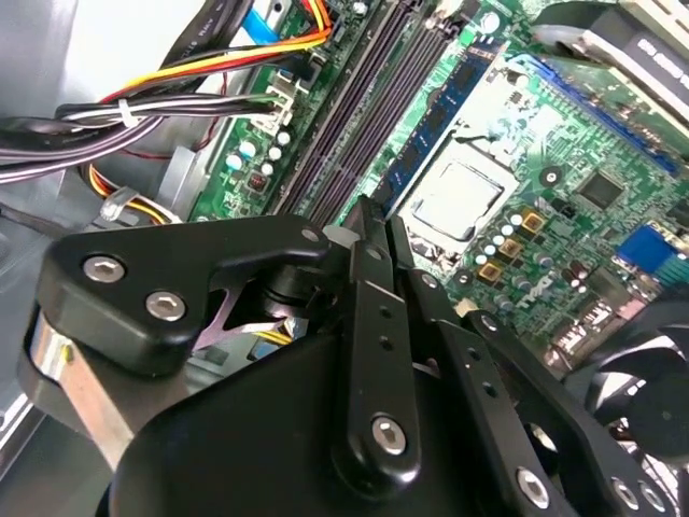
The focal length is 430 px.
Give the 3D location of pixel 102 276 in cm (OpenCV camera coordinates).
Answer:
(-4.0, 0.3, 7.1)

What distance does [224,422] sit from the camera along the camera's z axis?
0.062 metres

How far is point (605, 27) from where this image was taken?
130 mm

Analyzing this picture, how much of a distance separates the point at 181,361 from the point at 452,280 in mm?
208

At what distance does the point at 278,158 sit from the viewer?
211mm

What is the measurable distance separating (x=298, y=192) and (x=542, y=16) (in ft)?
0.425

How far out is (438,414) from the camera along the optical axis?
8.2cm

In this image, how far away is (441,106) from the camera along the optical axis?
16.7 centimetres

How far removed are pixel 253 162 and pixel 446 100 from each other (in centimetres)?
10.0

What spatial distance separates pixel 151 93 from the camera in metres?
0.152

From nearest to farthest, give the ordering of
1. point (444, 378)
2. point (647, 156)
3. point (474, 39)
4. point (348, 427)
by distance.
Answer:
point (348, 427) → point (444, 378) → point (474, 39) → point (647, 156)

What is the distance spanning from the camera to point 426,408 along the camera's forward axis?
0.083m

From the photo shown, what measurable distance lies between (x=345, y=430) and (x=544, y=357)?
10.46 inches

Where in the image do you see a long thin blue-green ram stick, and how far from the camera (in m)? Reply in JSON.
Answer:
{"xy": [448, 113], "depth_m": 0.163}

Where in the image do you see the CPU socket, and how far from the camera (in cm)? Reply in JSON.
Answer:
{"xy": [457, 199], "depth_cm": 22.5}

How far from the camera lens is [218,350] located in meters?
0.294

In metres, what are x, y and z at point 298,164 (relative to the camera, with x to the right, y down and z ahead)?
(-0.022, -0.045, 0.209)

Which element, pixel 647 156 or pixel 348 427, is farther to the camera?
pixel 647 156

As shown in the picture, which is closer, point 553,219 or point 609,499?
point 609,499
